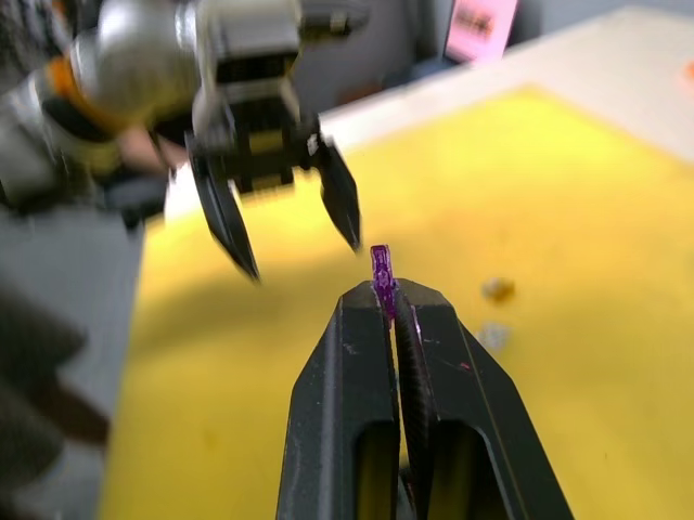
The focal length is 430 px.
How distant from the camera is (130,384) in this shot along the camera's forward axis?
0.352 meters

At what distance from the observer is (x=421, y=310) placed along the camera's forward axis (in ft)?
0.250

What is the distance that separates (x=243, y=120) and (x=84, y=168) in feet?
0.567

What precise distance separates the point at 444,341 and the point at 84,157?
336mm

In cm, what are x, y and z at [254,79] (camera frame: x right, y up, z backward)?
(-5.3, 9.8, -23.5)

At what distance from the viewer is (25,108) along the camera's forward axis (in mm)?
294

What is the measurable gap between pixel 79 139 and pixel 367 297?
30.7cm

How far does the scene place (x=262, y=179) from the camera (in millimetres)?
269

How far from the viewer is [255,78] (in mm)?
234

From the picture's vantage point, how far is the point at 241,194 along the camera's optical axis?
0.872 feet

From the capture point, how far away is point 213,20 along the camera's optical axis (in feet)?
0.653

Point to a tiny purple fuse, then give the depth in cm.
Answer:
[381,273], 9.9 cm

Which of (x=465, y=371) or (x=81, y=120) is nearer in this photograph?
(x=465, y=371)

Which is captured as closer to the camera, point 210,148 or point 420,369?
point 420,369

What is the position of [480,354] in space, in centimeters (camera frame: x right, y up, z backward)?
(2.2, -1.6, -6.9)

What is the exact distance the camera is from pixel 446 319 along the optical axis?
74mm

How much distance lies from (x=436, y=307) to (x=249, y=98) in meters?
0.203

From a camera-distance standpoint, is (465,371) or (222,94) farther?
(222,94)
